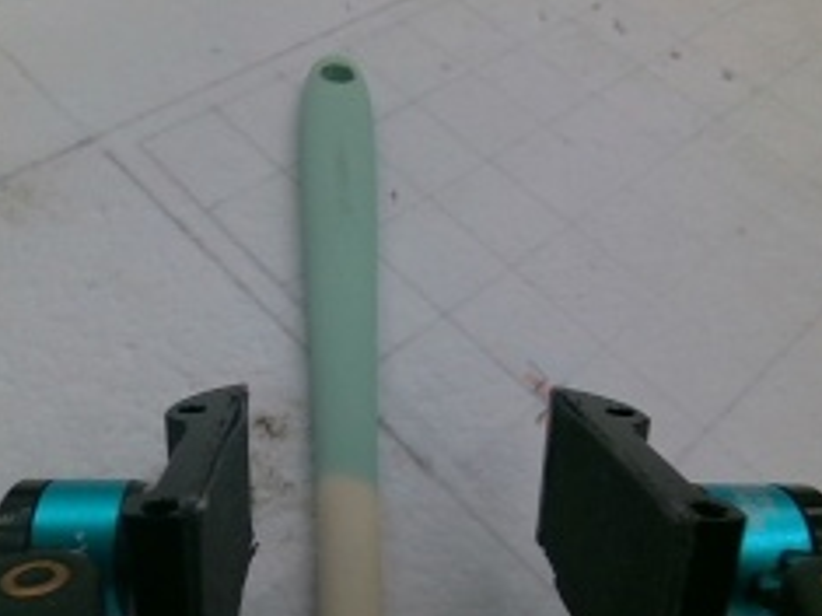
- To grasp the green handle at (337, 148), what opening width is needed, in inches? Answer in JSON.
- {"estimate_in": 0.5}
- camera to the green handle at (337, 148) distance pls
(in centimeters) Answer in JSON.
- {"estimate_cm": 16.1}
